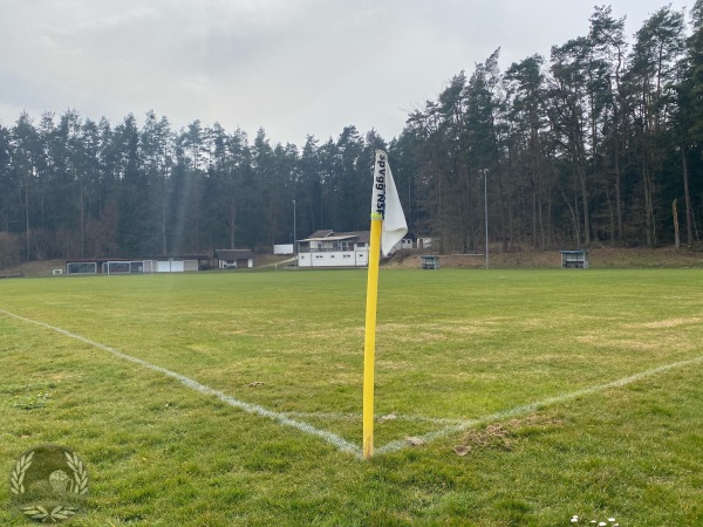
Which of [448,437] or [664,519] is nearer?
[664,519]

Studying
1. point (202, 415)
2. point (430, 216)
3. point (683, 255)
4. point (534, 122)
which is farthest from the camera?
point (430, 216)

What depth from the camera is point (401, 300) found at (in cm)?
1936

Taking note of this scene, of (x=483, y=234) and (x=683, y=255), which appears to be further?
(x=483, y=234)

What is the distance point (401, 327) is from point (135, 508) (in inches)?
358

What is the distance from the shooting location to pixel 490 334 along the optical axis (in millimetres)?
10547

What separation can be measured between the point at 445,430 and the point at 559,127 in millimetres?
57894

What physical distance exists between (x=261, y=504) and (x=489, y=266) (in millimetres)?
54723

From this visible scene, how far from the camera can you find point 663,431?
4520 mm

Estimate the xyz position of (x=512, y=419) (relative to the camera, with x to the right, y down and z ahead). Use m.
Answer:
(1.57, 1.52, 4.92)

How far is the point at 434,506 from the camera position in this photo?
3285 mm

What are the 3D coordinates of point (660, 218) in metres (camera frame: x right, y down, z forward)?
(31.39, -4.59, 51.44)

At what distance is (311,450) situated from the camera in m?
4.30

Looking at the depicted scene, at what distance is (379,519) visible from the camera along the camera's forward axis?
10.3ft

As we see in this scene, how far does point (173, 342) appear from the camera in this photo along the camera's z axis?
33.6 ft

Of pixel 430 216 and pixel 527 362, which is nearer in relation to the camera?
pixel 527 362

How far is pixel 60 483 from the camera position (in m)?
3.64

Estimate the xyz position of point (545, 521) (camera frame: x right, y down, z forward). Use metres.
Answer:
(1.17, 1.56, 3.05)

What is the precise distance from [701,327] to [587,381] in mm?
6145

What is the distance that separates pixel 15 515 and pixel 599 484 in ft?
12.8

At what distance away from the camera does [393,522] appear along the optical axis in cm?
310

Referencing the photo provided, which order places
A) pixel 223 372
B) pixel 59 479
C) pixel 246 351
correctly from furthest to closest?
pixel 246 351
pixel 223 372
pixel 59 479

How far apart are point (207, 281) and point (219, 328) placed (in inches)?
1249
